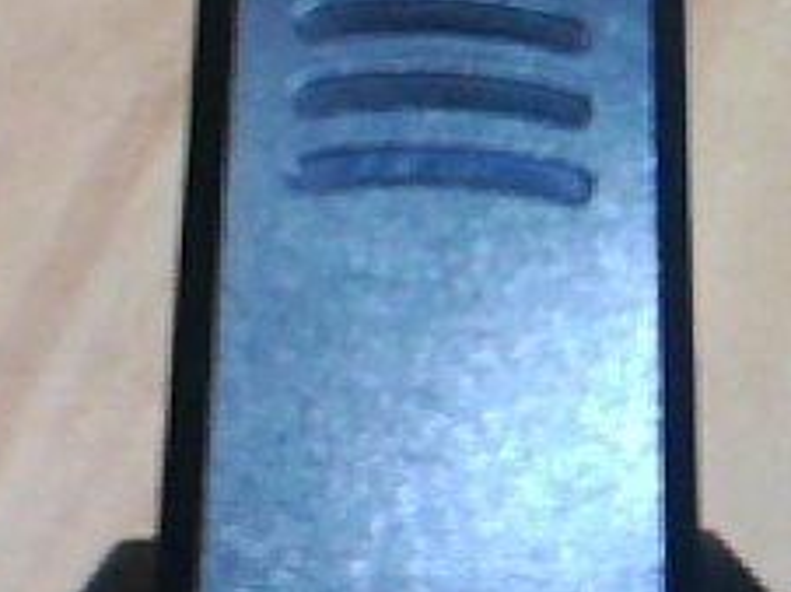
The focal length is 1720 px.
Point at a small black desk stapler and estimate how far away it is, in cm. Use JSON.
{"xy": [421, 506], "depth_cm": 10.0}
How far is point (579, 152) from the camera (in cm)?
11.2
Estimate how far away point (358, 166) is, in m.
0.111
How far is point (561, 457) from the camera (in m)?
0.102
